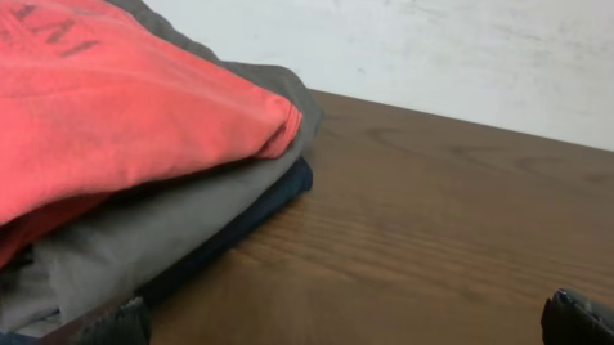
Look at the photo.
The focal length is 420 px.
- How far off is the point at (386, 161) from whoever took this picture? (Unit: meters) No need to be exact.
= 0.47
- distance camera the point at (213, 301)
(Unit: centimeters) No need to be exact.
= 29
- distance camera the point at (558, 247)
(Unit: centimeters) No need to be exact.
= 39
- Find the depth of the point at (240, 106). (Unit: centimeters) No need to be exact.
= 26
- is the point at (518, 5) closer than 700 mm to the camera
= Yes
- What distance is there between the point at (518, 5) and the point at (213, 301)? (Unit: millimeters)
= 497
